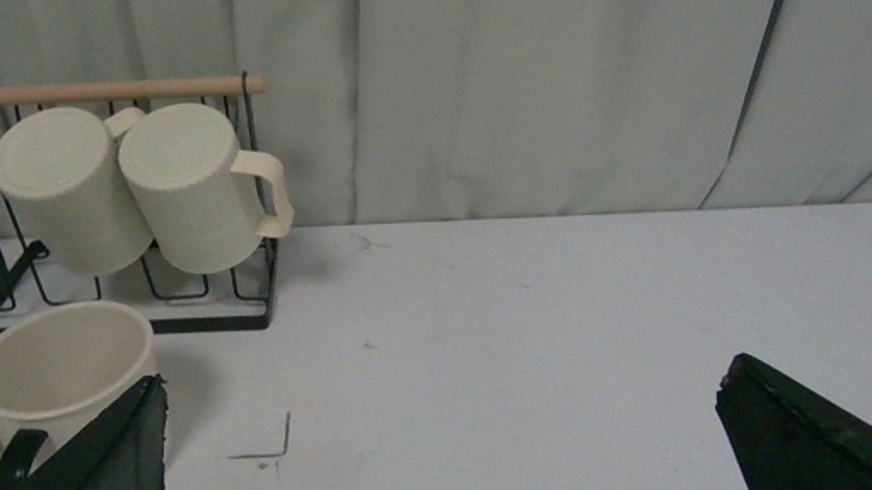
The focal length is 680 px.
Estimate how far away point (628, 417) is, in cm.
43.0
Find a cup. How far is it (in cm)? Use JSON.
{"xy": [186, 171], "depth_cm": 41.6}
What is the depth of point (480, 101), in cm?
55.8
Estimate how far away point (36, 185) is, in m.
0.412
